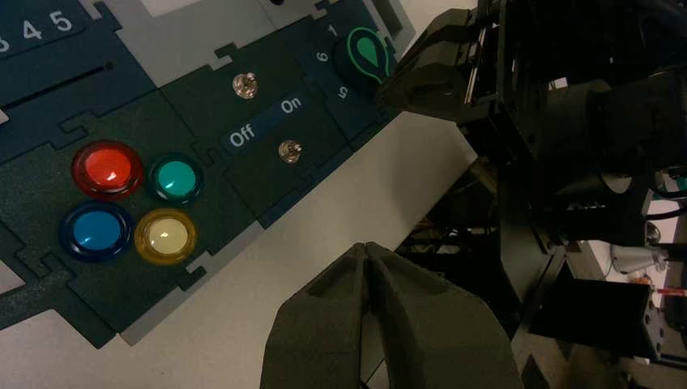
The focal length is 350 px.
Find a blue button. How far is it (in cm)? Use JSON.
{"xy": [96, 224], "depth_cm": 18.1}
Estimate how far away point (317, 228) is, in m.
0.37
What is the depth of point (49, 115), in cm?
18.0
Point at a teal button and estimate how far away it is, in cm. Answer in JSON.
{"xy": [177, 177], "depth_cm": 20.4}
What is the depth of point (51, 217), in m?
0.18
